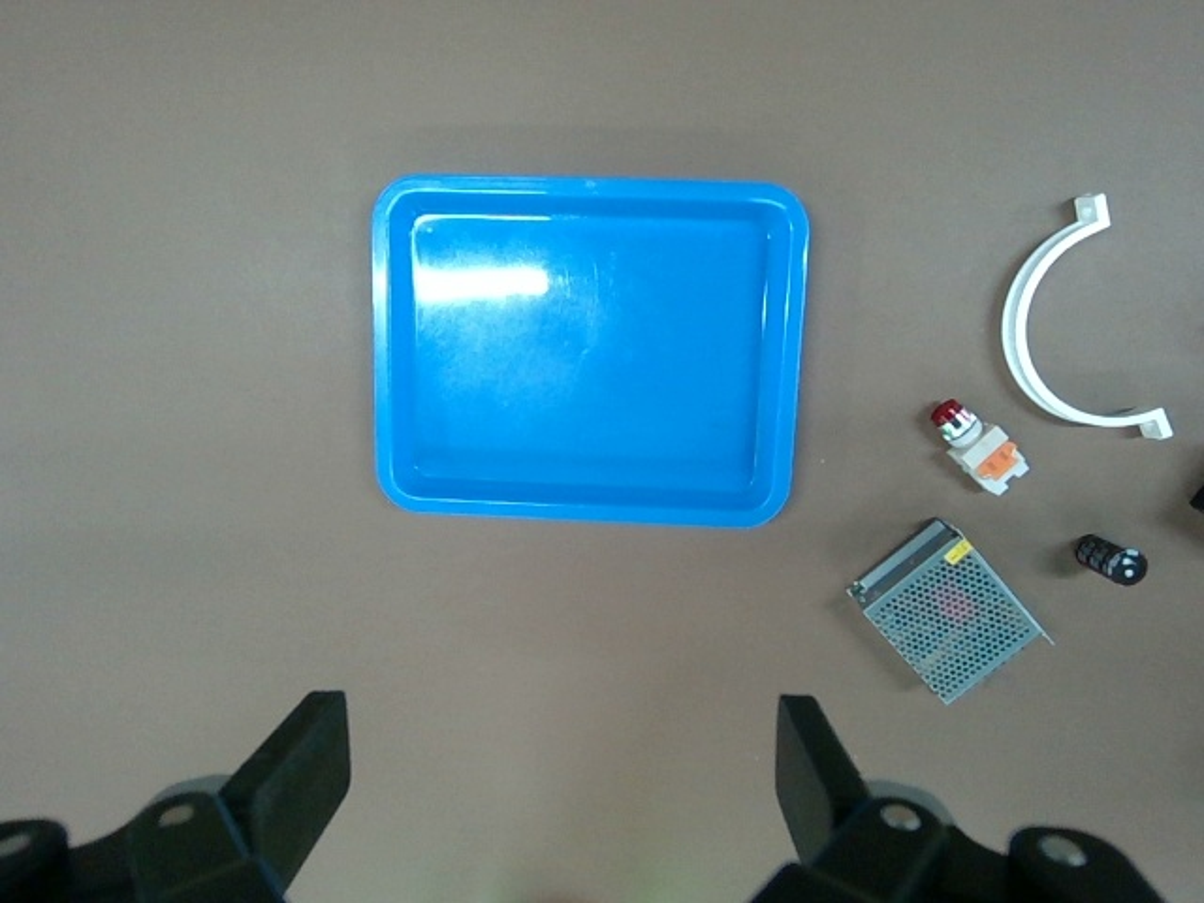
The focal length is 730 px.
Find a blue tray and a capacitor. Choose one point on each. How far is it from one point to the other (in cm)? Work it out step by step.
Blue tray: at (586, 190), depth ≈ 54.7 cm
Capacitor: at (1108, 559), depth ≈ 56.0 cm
Offset in the image plane ≈ 49.2 cm
Depth offset = 56.0 - 54.7 = 1.3 cm
Distance = √(offset in the image plane² + depth offset²) = √(49.2² + 1.3²) = 49.2 cm
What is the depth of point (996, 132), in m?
0.553
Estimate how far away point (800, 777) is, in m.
0.131
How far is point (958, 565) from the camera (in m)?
0.573
